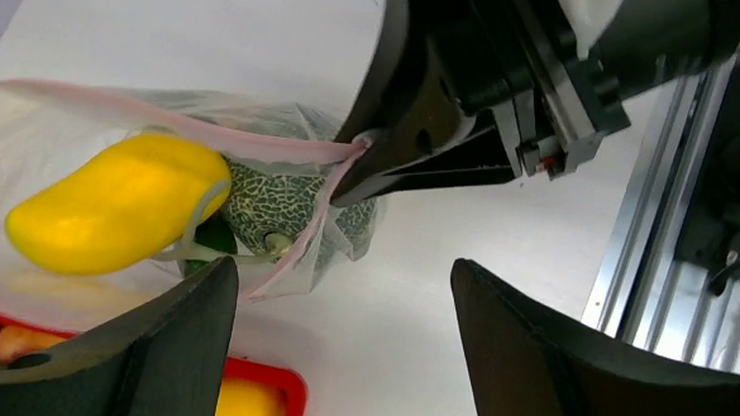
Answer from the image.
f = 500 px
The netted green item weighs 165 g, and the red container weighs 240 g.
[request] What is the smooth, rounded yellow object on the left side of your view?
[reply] A mango, or something shaped like one
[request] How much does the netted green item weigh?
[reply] 165 g
[request] How far should I advance the hand so its fingertips are level with the netted melon near (283, 208)? Tell me briefly.
[reply] 11.0 centimeters in the pointing direction.
[request] What direction, left or right, puts the gripper in line with the netted melon near (283, 208)? Tell me briefly.
[reply] Left, as far as I can tell.
[request] Want to know: the yellow mango near (113, 201) or the spot near (277, 146), nearer the gripper tips? Answer in a sentence.
[reply] Go with the spot near (277, 146).
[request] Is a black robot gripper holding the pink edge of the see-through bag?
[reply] Yes, a black gripper is pinching the bag's pink edge.
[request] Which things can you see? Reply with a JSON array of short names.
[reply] ["yellow mango", "netted green melon", "see-through bag with pink edge", "black robot gripper", "red container", "white table", "metal rail"]
